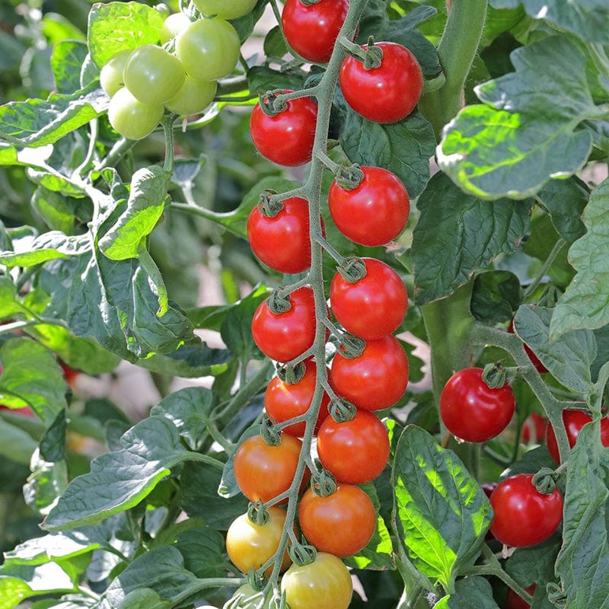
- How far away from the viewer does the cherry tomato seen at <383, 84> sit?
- 482 mm
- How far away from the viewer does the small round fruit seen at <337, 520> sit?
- 485 mm
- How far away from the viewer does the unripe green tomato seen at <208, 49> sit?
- 518 mm
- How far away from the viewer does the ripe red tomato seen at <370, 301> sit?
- 478 mm
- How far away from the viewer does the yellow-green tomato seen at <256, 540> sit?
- 494 mm
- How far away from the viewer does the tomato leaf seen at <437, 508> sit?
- 521 mm
